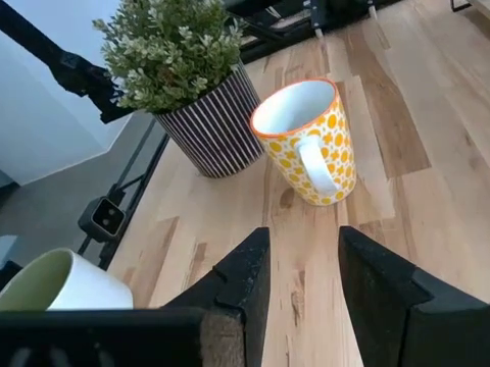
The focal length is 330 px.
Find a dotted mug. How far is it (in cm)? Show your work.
Location: (297, 110)
Edge pixels: (287, 86), (323, 205)
Size in the image = √((323 - 287)² + (205 - 86)²) = 124 px
Actual size ≈ 12.6 cm
Depth = focal length · actual size / size in the image = 330 · 12.6 / 124 = 33.5 cm
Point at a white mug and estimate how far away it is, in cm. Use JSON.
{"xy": [72, 284], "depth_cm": 29.0}
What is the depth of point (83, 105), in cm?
288.6
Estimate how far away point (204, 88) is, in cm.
36.8
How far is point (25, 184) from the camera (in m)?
3.385
